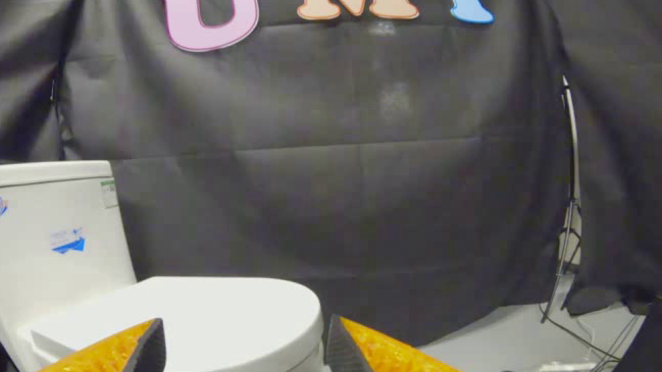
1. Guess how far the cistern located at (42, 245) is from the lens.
40.3 cm.
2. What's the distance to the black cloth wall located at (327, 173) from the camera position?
83.0 cm.
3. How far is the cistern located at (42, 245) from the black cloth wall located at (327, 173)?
65.6 cm.
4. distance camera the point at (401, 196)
84.4 cm.
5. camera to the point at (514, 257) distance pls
91.9 cm.
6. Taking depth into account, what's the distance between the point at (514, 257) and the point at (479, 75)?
61.5 cm.
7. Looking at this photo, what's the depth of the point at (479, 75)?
82.8 cm.
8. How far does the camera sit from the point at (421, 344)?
91.6 cm.
